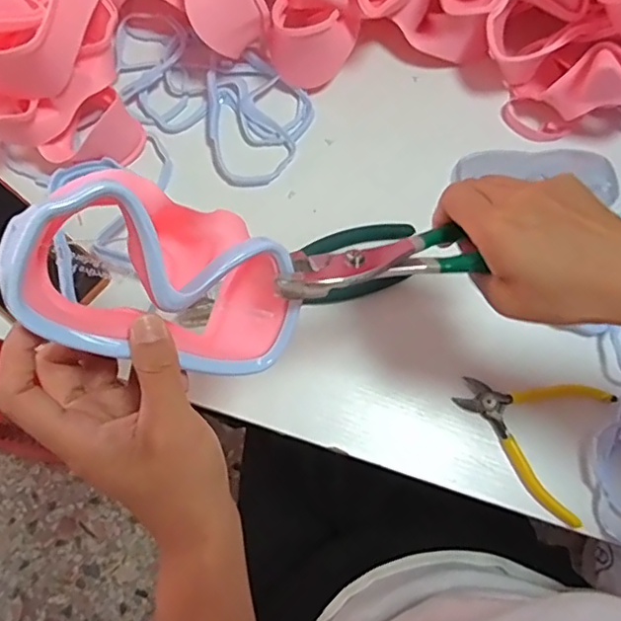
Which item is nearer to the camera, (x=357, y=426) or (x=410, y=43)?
(x=357, y=426)

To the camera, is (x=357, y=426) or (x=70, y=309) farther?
(x=357, y=426)

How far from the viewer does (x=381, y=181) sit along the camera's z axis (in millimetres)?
538

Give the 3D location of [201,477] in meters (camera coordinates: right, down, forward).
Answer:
(-0.052, 0.080, 0.282)

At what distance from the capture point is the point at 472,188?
34.5 centimetres

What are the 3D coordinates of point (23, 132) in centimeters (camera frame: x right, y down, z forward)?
(-23.1, -14.3, 46.4)

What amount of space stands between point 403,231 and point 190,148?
0.664ft

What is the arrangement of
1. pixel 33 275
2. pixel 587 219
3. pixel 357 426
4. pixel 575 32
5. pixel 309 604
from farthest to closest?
pixel 309 604 > pixel 575 32 > pixel 357 426 > pixel 587 219 > pixel 33 275

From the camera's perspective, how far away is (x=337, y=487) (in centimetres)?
63.0

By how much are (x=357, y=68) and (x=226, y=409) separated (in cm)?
33.9

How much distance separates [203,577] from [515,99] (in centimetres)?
48.3

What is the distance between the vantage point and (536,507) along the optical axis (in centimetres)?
45.0

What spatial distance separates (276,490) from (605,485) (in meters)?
0.318

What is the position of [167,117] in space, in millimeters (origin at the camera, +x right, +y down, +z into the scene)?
(-129, -173, 522)

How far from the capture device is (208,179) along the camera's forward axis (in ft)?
1.673

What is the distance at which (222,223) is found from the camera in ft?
1.032

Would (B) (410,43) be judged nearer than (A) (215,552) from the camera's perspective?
No

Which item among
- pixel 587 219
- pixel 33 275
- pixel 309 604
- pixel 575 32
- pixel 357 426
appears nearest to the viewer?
pixel 33 275

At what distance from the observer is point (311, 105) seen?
532 millimetres

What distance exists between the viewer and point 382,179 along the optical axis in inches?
21.20

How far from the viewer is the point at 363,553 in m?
0.629

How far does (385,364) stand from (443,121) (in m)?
0.243

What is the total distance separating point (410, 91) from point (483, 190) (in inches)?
9.96
